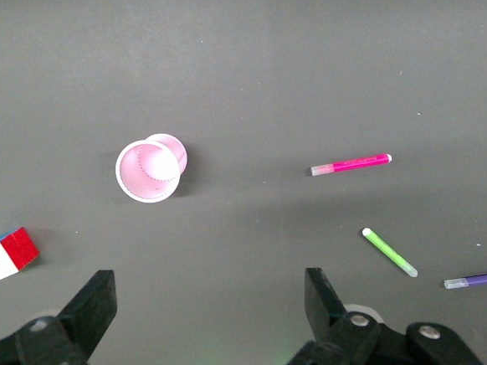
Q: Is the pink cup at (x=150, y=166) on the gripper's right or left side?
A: left
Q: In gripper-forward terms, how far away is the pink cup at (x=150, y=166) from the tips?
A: approximately 38.2 cm
